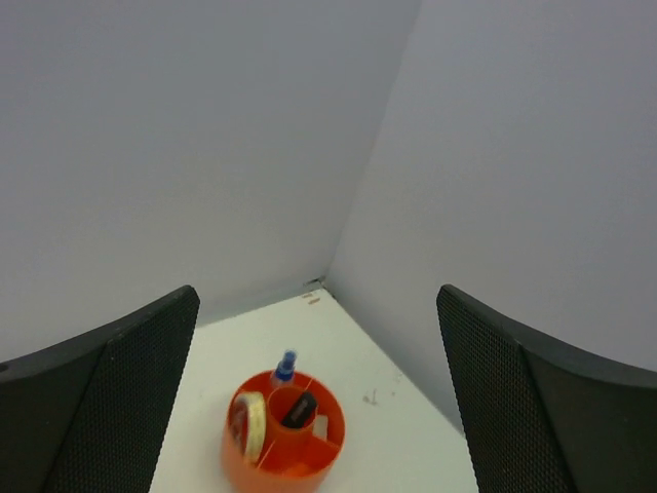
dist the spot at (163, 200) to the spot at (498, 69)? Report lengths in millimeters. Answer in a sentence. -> The straight-line distance between the spot at (163, 200) and the spot at (498, 69) is 503 mm.
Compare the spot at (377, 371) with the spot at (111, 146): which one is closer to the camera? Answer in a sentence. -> Weighing the spot at (377, 371) against the spot at (111, 146) for camera distance, the nearer is the spot at (111, 146).
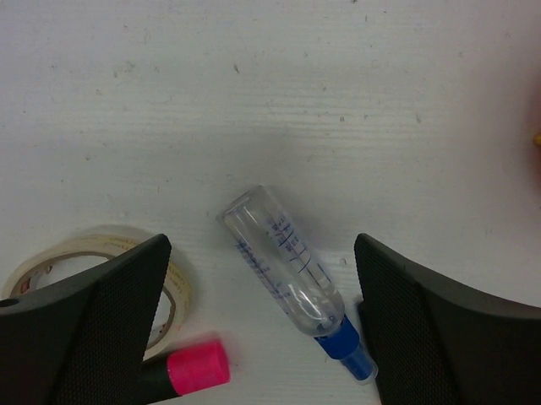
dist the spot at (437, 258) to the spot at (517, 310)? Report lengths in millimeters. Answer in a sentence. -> The straight-line distance between the spot at (437, 258) and the spot at (517, 310) is 142 mm.
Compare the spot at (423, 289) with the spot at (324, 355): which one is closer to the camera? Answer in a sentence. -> Weighing the spot at (423, 289) against the spot at (324, 355) for camera distance, the nearer is the spot at (423, 289).
